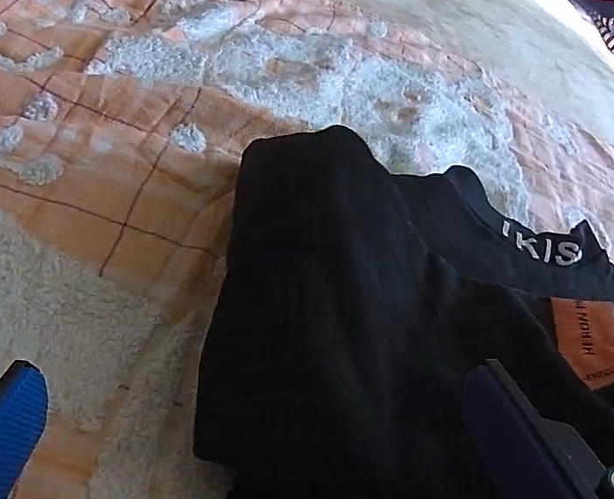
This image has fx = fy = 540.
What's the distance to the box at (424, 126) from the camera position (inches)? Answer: The camera can't see the box from here.
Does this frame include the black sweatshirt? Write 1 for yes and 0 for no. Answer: 1
